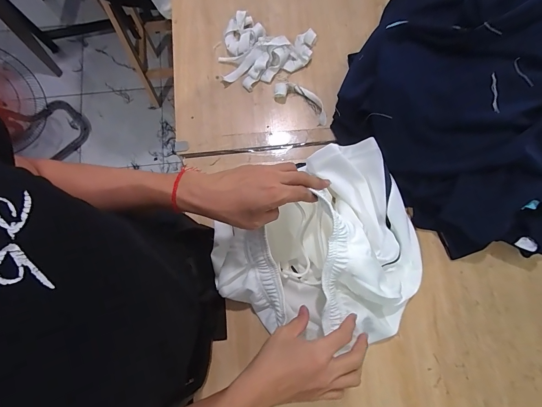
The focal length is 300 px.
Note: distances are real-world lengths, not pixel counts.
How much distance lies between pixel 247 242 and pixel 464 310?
0.416m

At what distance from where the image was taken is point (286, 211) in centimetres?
49.6

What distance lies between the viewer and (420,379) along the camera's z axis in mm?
514

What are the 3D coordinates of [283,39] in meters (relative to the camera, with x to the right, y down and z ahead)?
(0.025, -0.327, 0.591)

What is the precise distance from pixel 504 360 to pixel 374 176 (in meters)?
0.391

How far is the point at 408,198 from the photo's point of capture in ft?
1.775

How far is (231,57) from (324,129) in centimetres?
24.9

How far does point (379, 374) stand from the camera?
50.9cm

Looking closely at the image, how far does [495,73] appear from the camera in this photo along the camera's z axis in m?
0.464

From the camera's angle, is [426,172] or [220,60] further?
[220,60]

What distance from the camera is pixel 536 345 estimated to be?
52.1 cm

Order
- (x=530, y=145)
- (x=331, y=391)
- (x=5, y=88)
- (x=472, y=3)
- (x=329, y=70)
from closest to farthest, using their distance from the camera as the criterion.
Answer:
(x=331, y=391) < (x=530, y=145) < (x=472, y=3) < (x=329, y=70) < (x=5, y=88)

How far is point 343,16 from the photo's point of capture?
0.643 meters

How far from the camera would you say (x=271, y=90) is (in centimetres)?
61.4

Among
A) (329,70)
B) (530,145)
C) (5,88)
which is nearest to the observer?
(530,145)

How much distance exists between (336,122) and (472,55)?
23.5 centimetres

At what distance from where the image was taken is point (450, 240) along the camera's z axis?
53.0 cm

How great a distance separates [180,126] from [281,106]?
0.692ft

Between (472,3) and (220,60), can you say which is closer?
(472,3)

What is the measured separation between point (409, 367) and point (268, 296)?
282 mm

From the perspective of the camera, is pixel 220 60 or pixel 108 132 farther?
pixel 108 132

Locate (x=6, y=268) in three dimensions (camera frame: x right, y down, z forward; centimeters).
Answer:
(-15.5, 3.8, 17.4)

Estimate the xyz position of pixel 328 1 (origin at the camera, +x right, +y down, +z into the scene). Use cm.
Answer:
(12.8, -44.7, 65.5)
